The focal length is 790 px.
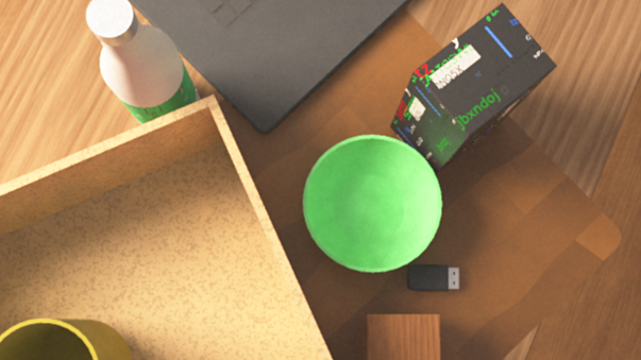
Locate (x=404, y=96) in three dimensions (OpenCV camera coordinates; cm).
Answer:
(6.8, -6.8, 64.2)

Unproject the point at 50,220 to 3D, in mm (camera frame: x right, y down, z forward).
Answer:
(-247, 37, 722)

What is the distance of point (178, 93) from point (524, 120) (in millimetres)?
329

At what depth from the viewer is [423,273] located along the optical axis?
28.03 inches

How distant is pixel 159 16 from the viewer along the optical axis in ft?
2.458

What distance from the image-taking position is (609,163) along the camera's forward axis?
1.548 m

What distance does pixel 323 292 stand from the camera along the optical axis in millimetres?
718

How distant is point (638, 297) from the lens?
150.2 centimetres

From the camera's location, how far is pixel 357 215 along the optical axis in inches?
28.63

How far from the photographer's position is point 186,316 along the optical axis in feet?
2.326

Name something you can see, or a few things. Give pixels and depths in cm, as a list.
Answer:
- box (470,87): 58.1 cm
- cube (402,352): 64.9 cm
- plug (433,277): 71.1 cm

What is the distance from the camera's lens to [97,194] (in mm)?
727

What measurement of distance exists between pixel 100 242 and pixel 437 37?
372mm

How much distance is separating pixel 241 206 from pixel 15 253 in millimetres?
209
